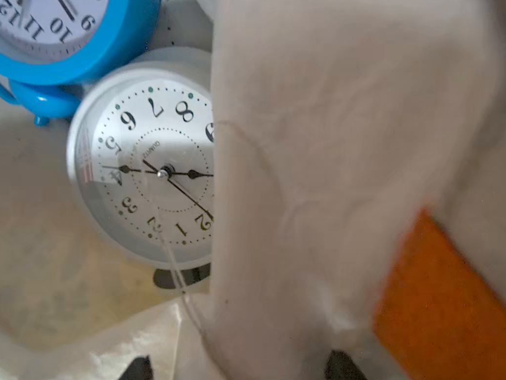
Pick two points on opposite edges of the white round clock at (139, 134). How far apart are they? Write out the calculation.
True size ≈ 10.0 cm
Opposite edges: (138, 58), (141, 258)
Apparent size = sqrt((141 - 138)^2 + (258 - 58)^2) = 200 px
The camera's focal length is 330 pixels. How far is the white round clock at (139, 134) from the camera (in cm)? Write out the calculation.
Depth = focal length * true size / apparent size = 330 * 10.0 / 200 = 16.5 cm
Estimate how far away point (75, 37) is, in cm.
16.3
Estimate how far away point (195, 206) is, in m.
0.174
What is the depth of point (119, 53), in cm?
16.2
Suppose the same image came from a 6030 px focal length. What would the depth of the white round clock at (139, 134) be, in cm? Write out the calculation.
Depth = focal length * true size / apparent size = 6030 * 10.0 / 200 = 301.5 cm
